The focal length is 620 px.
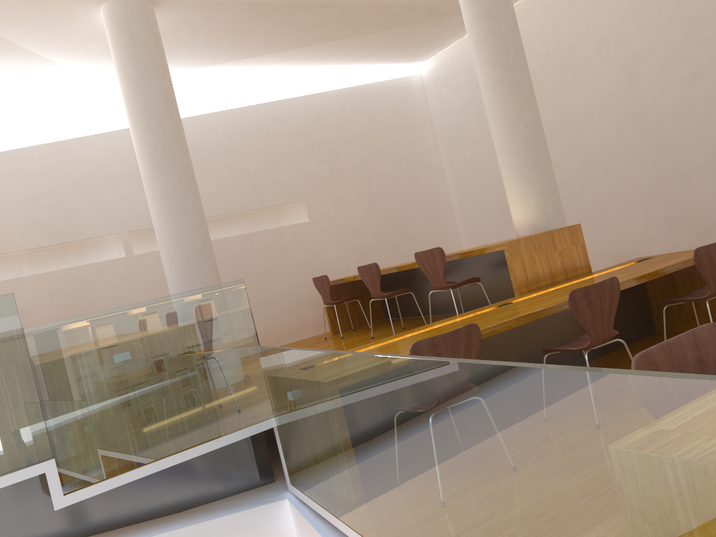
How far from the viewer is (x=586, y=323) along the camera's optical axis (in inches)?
123

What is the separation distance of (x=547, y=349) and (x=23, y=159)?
5.50 m

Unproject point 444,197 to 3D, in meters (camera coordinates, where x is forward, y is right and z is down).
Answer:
(8.69, 1.21, -0.99)

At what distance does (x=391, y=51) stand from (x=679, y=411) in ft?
24.2

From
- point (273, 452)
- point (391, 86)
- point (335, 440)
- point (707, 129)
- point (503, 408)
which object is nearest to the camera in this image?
point (503, 408)

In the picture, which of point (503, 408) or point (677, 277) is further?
point (677, 277)

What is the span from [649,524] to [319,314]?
21.5ft

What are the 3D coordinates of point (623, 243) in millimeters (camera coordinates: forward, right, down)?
(6478, 2772, -259)

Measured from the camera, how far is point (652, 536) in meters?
1.10

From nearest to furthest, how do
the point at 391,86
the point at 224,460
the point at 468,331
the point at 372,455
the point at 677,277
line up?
1. the point at 372,455
2. the point at 468,331
3. the point at 224,460
4. the point at 677,277
5. the point at 391,86

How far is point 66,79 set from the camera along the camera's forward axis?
6320 millimetres

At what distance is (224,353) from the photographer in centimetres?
327

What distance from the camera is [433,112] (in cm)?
868

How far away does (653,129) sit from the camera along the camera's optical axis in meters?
5.92

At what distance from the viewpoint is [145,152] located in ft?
16.5

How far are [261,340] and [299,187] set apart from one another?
6.34 ft

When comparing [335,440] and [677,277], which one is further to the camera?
[677,277]

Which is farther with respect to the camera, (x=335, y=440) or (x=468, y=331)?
(x=468, y=331)

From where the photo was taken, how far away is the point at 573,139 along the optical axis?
674 centimetres

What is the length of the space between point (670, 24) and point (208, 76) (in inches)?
189

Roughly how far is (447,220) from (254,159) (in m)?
2.85

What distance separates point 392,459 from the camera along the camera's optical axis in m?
2.05

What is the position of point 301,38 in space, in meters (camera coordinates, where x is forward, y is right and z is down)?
(6.65, -0.61, -2.46)
